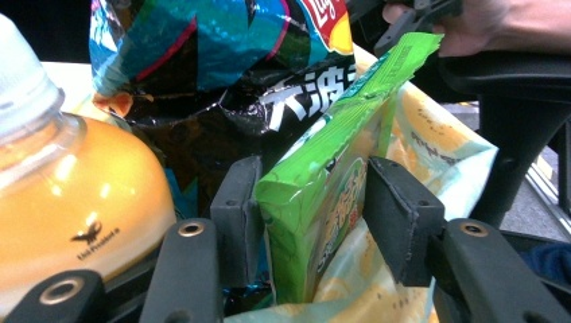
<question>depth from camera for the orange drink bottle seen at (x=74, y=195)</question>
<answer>6.7 cm.</answer>
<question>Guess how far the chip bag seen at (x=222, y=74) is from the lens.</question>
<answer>11.5 cm.</answer>
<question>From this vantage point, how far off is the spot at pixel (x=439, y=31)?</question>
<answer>27.0 cm.</answer>
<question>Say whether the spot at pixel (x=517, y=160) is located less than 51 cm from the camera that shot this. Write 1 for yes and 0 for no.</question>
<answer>1</answer>
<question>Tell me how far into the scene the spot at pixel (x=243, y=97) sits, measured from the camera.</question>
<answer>12.3 cm.</answer>
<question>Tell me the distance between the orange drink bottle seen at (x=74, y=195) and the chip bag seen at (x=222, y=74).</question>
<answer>6.8 cm.</answer>
